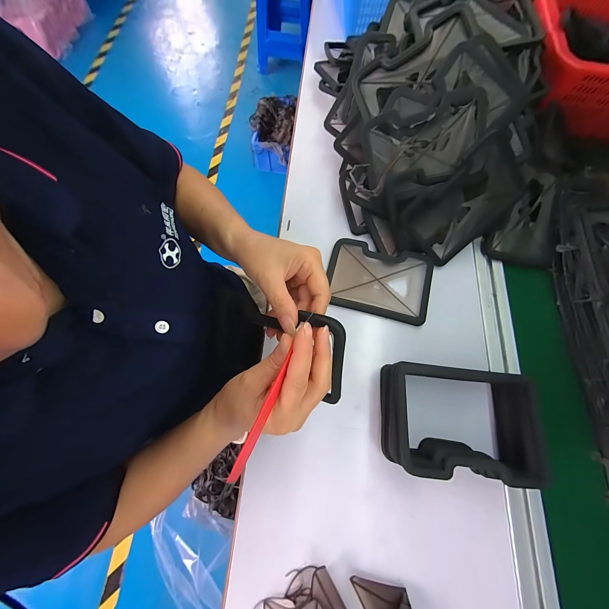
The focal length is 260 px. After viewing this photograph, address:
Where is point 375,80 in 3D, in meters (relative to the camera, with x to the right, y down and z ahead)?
(0.096, -0.303, 0.346)

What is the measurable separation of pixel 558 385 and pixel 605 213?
27.3 cm

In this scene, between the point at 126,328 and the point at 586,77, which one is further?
the point at 586,77

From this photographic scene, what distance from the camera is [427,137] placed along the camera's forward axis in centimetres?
33.0

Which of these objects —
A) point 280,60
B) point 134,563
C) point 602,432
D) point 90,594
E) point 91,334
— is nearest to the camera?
point 91,334

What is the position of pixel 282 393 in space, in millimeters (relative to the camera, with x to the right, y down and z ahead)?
(-16, 65, 189)

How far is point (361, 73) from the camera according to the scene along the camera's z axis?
0.344 meters

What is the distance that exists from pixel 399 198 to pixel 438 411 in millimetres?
286

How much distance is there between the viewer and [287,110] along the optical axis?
142.3cm

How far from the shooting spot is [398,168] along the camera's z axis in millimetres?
340

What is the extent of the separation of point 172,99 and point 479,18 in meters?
2.145

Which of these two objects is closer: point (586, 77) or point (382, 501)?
point (382, 501)

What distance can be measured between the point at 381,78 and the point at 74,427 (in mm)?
499

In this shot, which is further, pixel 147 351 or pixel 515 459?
pixel 515 459

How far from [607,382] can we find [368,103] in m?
0.479

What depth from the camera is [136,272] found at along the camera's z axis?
21.7 centimetres

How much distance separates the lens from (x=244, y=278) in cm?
53.4

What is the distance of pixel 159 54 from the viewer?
6.224 feet

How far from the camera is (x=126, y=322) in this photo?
212 millimetres

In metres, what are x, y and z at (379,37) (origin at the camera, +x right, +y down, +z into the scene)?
(0.106, -0.376, 0.361)

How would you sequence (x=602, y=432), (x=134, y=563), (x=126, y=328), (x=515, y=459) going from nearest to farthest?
(x=126, y=328) < (x=515, y=459) < (x=602, y=432) < (x=134, y=563)

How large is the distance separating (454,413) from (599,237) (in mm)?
355

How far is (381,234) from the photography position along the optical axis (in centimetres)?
39.0
